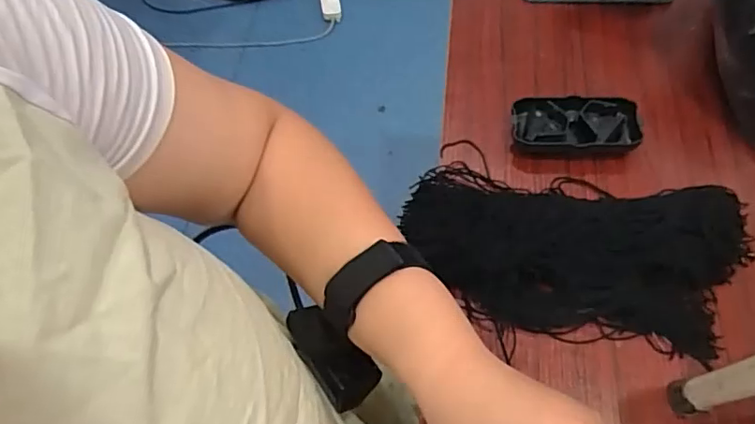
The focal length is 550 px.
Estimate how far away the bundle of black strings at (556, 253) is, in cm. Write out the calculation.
Edge pixels: (399, 227), (754, 256)
Physical size ≈ 27.8 cm
Size in the image = sqrt((754 - 399)^2 + (256 - 227)^2) = 356 px
Distance from the camera = focal length * physical size / size in the image = 550 * 27.8 / 356 = 42.9 cm
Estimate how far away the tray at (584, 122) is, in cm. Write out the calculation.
Edge pixels: (510, 127), (641, 127)
Physical size ≈ 11.6 cm
Size in the image = 641 - 510 = 131 px
Distance from the camera = focal length * physical size / size in the image = 550 * 11.6 / 131 = 48.7 cm
